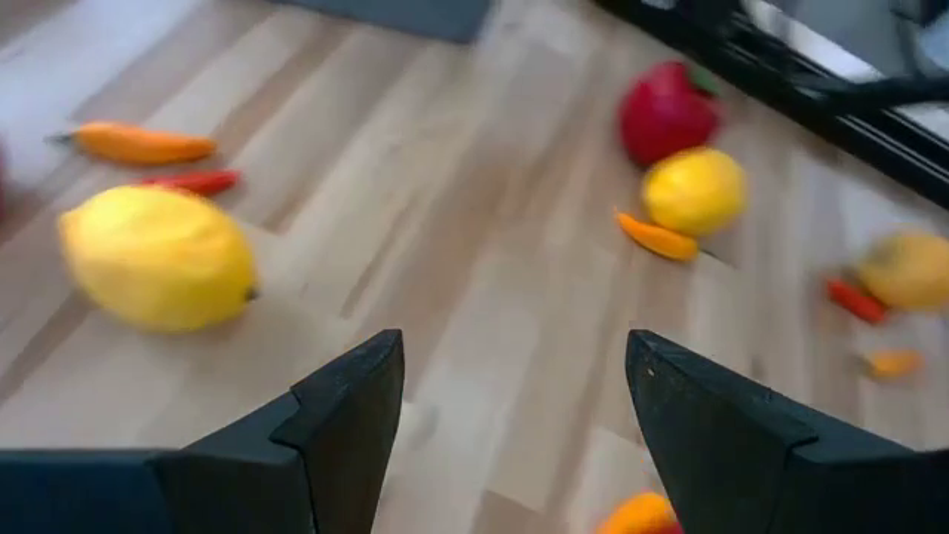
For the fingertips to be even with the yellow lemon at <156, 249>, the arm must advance 6 cm.
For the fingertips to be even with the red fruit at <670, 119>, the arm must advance 21 cm.
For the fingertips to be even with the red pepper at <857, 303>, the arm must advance 21 cm.
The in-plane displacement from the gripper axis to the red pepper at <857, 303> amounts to 25 cm to the right and 8 cm down.
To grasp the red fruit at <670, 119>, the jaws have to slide right.
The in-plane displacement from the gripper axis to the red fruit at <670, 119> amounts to 11 cm to the right and 4 cm up.
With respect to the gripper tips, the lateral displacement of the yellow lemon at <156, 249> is 12 cm to the left.
